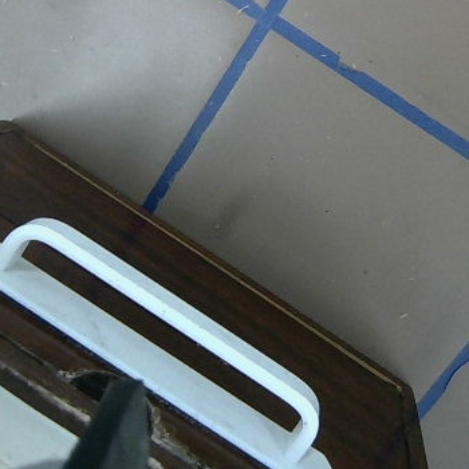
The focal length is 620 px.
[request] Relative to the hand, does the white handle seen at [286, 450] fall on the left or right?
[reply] With respect to the fingers, the white handle is located on the left.
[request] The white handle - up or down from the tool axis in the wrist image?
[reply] To line up on the white handle, the camera view shows the gripper should go down.
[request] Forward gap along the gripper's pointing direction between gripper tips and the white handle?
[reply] Along the gripper's pointing direction, the white handle lies ahead of the fingertips by 11.8 cm.
